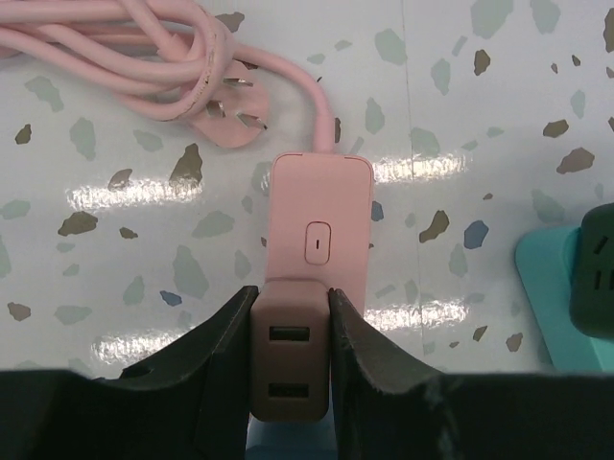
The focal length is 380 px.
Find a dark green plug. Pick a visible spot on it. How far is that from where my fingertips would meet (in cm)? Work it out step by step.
Where the fingertips would meet: pixel (292, 294), depth ≈ 14.8 cm
Dark green plug: pixel (591, 309), depth ≈ 14.7 cm
Forward = object depth − fingertip depth = 14.7 − 14.8 = -0.1 cm
Right of the fingertips ≈ 11.9 cm
Down from the fingertips ≈ 0.6 cm
Total distance = √(forward² + right² + down²) = √((-0.1)² + 11.9² + 0.6²) = 11.9 cm
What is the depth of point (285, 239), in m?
0.160
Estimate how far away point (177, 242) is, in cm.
18.4
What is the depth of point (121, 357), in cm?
18.7
